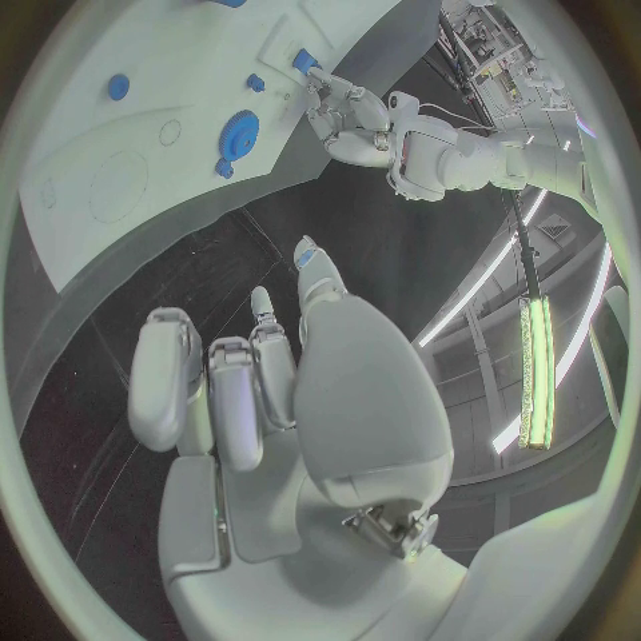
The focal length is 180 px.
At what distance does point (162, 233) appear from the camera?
180 millimetres

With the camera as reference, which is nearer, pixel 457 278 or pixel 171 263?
pixel 171 263

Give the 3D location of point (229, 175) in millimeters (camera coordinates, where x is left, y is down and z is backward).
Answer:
(113, -153, -195)

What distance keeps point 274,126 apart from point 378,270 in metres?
0.909

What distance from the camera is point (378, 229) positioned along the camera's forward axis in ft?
2.964

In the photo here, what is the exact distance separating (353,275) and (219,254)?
723mm

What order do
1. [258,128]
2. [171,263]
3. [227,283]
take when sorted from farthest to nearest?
[227,283] > [171,263] > [258,128]

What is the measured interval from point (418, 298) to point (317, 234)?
73.0 cm

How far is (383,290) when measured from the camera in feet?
3.489

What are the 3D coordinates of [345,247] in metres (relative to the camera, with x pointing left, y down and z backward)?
(-0.173, -0.320, -0.965)

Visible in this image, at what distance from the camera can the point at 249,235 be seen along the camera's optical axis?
85.4cm

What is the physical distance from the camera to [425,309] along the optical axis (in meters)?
1.100

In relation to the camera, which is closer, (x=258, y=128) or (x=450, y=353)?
(x=258, y=128)

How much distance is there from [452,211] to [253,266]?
1.161 m

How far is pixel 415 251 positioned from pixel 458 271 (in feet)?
1.236

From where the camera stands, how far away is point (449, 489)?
1065mm

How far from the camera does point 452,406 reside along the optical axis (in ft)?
6.739

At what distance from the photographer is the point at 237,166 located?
22.3 centimetres

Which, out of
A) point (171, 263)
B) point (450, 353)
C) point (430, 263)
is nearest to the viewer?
point (171, 263)

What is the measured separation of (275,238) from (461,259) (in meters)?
1.186

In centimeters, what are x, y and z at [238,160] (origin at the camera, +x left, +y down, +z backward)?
(11.2, -18.9, -21.6)

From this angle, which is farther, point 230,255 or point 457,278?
point 457,278

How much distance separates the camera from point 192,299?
0.640 metres
